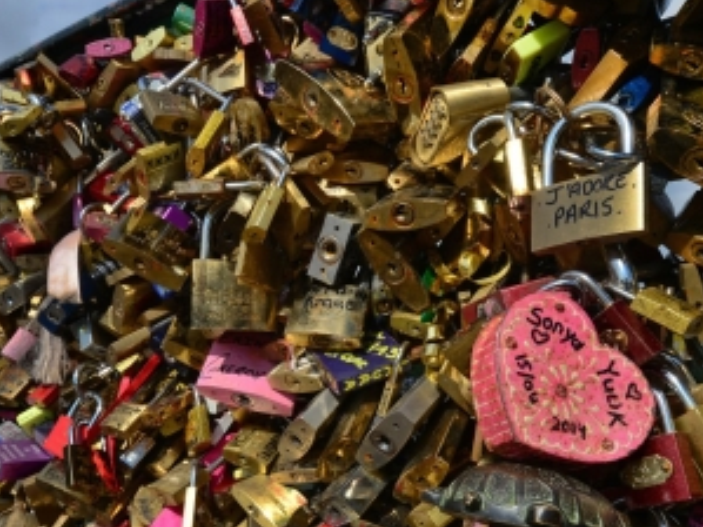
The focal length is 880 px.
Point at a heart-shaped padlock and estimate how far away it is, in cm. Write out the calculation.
Pixel: (556, 387)
Edge pixels: (480, 332), (638, 445)
Span in the image = √((638 - 480)² + (445 - 332)²) = 194 px
True span ≈ 6.6 cm
Distance = focal length · true span / span in the image = 880 · 6.6 / 194 = 29.9 cm
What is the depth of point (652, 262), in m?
0.35
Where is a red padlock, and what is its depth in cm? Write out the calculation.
Pixel: (661, 467)
Edge pixels: (654, 507), (666, 398)
Span in the image = √((666 - 654)² + (507 - 398)²) = 110 px
True span ≈ 3.7 cm
Distance = focal length · true span / span in the image = 880 · 3.7 / 110 = 29.6 cm
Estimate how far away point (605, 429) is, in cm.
30.0
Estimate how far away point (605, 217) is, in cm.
29.3
